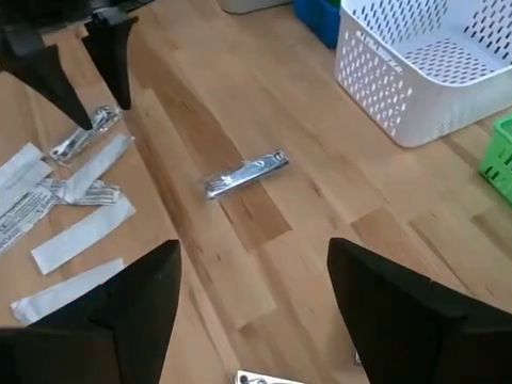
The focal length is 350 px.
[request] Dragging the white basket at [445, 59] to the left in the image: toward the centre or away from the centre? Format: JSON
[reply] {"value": "toward the centre"}
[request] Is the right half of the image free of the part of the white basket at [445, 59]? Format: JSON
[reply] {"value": "no"}
